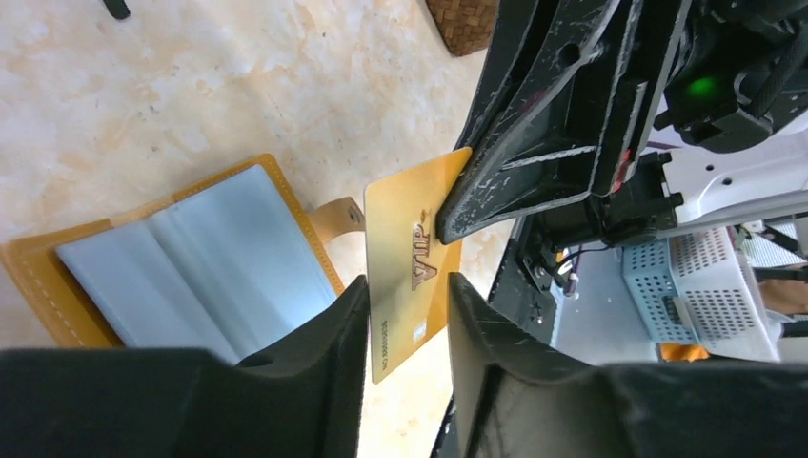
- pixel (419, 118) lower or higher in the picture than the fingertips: higher
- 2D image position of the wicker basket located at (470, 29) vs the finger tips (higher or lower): higher
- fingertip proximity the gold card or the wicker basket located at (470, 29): the gold card
